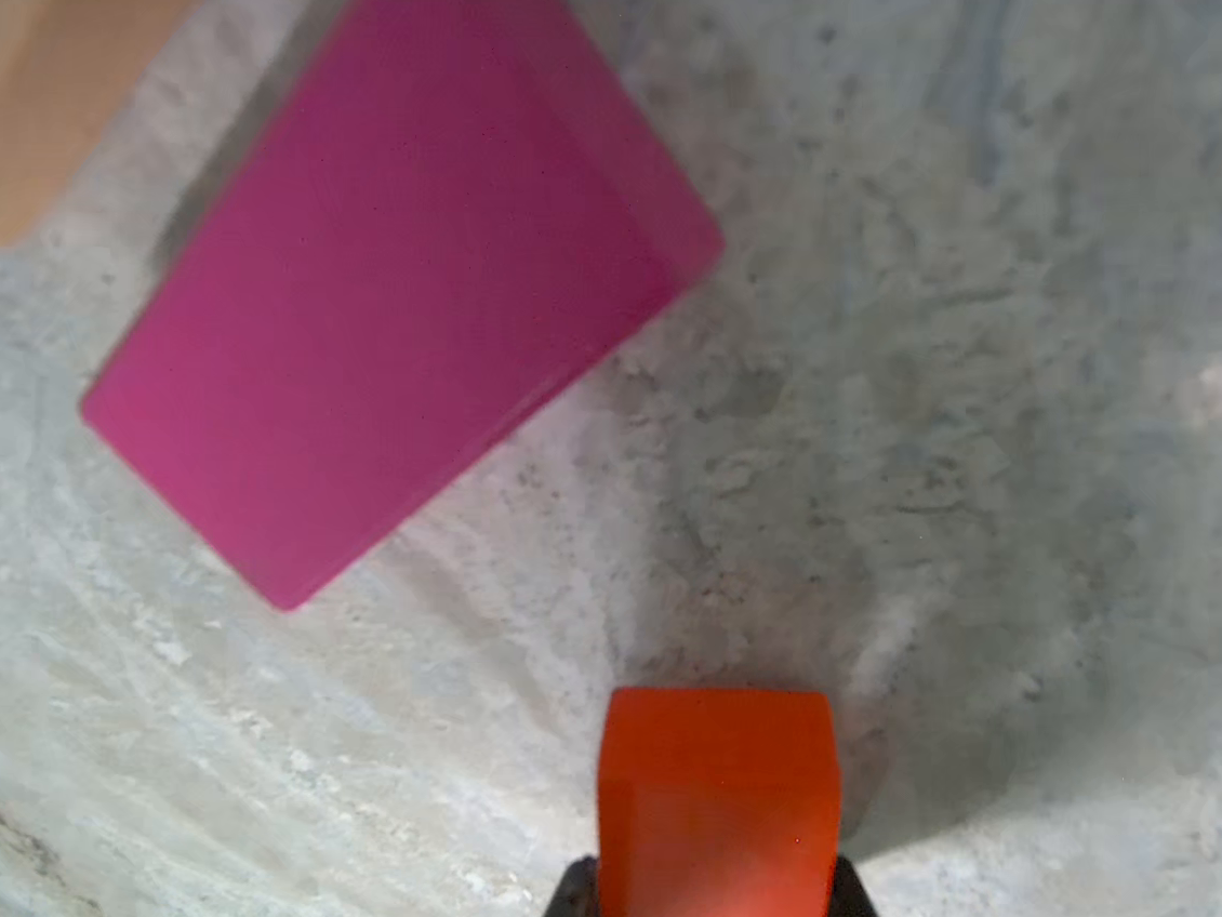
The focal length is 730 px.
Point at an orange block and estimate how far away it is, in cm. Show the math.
Location: (721, 766)
Endpoints: (599, 887), (829, 887)
Apparent size = 829 − 599 = 230 px
Real size ≈ 2.4 cm
Depth = focal length × real size / apparent size = 730 × 2.4 / 230 = 7.6 cm
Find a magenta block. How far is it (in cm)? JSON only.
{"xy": [454, 225], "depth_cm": 5.3}
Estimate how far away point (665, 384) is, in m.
0.072
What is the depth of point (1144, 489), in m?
0.068
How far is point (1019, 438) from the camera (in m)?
0.068
